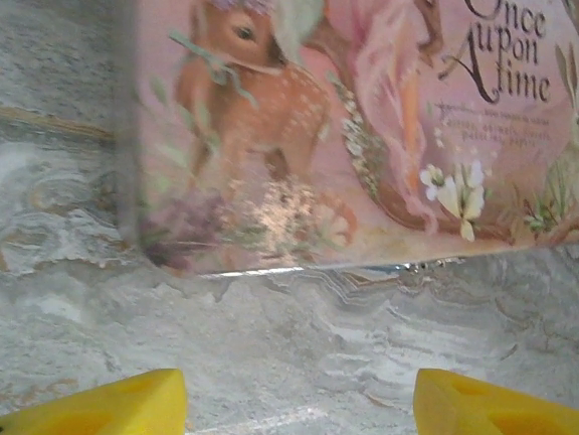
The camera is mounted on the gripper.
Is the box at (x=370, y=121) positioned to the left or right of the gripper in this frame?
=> right
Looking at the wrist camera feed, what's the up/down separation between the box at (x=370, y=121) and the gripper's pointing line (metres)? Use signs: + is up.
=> 0.051
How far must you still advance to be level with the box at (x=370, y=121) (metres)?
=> 0.068
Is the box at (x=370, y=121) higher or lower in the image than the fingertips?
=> higher
